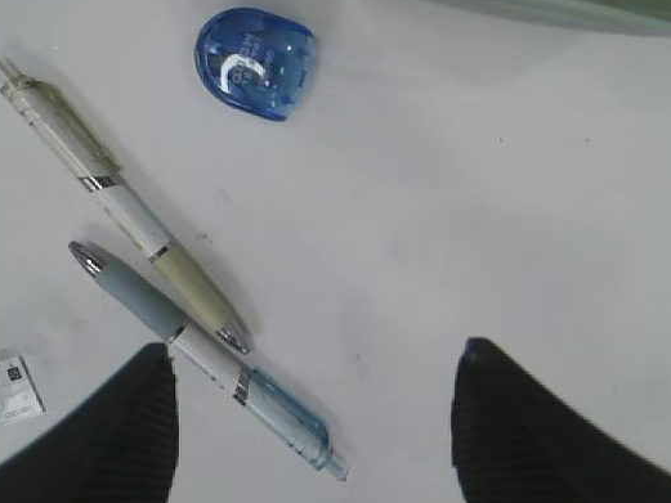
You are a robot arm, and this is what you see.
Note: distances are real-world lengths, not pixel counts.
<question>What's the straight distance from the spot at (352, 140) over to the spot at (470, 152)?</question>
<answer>4.8 cm</answer>
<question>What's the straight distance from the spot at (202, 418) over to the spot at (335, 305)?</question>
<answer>7.6 cm</answer>
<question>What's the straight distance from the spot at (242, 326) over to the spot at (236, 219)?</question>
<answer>4.6 cm</answer>
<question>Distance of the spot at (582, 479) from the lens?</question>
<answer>7.5 cm</answer>
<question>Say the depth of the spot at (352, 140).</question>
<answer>25.0 cm</answer>
